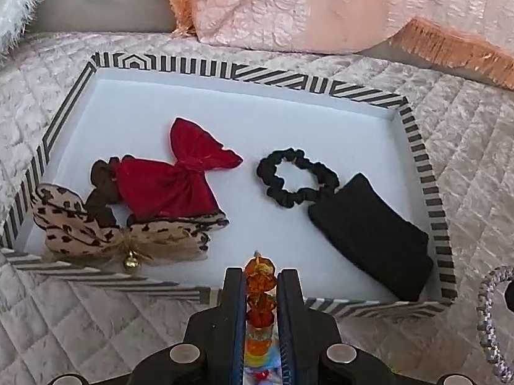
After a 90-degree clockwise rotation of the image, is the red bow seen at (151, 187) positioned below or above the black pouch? above
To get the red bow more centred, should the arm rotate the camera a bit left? yes
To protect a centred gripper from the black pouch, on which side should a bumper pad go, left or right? right
